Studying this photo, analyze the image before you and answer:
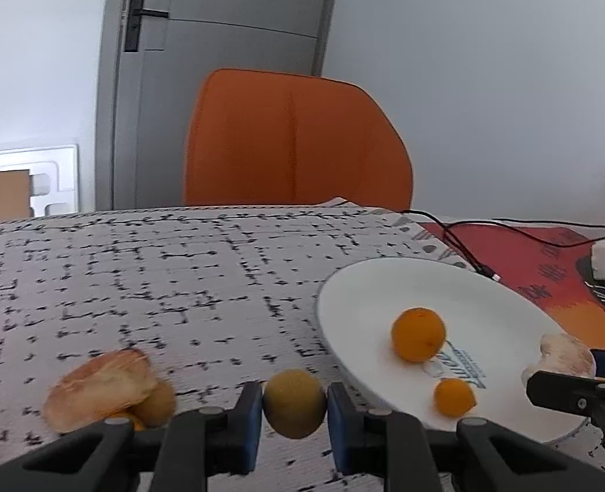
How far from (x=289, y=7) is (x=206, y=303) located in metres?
1.582

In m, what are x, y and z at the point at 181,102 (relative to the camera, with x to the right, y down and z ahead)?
(-0.454, -0.551, 1.530)

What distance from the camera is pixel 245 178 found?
2.337 ft

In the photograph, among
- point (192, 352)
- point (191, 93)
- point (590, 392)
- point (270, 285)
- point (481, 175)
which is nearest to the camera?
point (590, 392)

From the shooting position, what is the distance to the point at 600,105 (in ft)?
2.324

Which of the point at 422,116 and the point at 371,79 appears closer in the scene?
the point at 422,116

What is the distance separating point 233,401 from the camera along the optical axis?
0.235m

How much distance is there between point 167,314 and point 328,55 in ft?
5.297

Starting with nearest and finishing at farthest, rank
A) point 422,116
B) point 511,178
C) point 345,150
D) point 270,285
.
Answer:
point 270,285 → point 345,150 → point 511,178 → point 422,116

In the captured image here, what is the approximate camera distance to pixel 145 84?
1444 mm

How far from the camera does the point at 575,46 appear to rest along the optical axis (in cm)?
73.5

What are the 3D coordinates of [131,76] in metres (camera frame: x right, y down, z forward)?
(-0.614, -0.632, 1.405)

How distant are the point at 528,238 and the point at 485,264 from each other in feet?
0.678

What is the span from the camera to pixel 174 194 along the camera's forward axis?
1.668 m

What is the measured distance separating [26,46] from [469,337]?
1.610m

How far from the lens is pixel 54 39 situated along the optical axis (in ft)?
4.000

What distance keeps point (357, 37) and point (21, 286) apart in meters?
1.502

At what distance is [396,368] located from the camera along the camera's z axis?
27.5 centimetres

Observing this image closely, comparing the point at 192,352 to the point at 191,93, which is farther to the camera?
the point at 191,93

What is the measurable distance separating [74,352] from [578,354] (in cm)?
30.5

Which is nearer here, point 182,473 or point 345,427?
point 182,473

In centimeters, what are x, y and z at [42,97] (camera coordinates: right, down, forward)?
(-92.8, -56.3, 129.0)

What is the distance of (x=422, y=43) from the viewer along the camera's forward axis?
1.180 meters
